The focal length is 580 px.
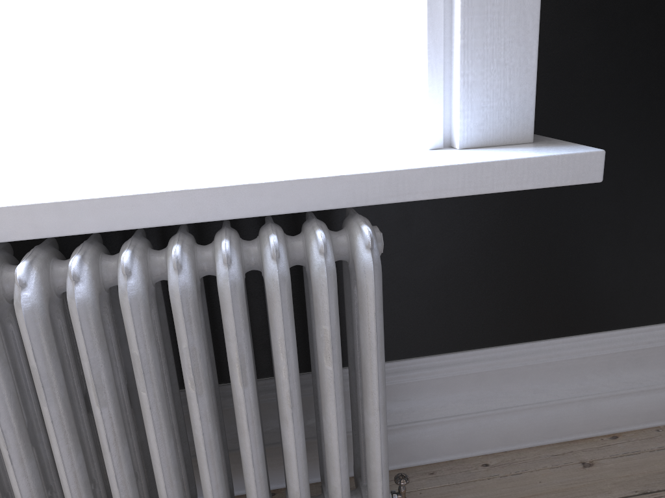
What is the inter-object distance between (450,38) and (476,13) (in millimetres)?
75

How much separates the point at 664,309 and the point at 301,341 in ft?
3.48

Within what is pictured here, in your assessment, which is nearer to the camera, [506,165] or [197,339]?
[197,339]

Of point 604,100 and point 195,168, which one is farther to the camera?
point 604,100

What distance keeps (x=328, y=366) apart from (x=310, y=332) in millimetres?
194

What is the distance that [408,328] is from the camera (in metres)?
1.56

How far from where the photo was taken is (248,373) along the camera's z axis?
3.59ft

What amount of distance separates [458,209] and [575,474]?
2.64 ft

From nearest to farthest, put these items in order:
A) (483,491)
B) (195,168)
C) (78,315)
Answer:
(78,315)
(195,168)
(483,491)

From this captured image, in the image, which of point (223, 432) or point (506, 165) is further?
point (223, 432)

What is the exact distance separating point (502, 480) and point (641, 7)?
1258 millimetres

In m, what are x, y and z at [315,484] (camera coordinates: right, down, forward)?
(-0.05, 0.63, 1.61)

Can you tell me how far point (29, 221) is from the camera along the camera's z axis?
1024 mm

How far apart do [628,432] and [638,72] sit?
1040mm

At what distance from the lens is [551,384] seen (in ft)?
5.47

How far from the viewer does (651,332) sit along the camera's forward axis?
1.68 m

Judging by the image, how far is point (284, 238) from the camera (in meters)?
1.10

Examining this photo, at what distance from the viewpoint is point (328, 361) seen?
1.11 metres

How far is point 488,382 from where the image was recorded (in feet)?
5.35

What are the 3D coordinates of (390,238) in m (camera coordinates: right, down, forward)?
(0.15, -0.05, 1.47)

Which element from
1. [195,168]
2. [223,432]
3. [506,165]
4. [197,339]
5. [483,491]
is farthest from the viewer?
[483,491]

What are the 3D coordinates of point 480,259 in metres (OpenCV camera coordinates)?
(0.39, 0.00, 1.53)

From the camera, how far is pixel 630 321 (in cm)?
167
